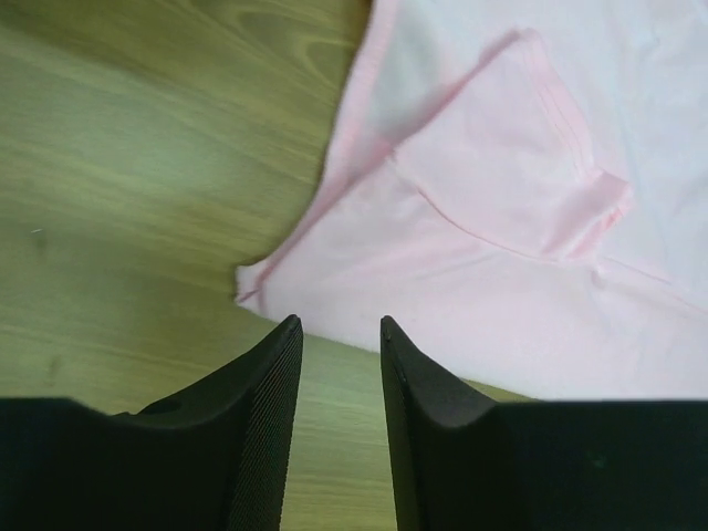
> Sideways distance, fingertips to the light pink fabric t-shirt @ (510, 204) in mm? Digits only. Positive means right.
+105
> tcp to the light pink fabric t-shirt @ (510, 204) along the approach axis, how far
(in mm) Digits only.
130
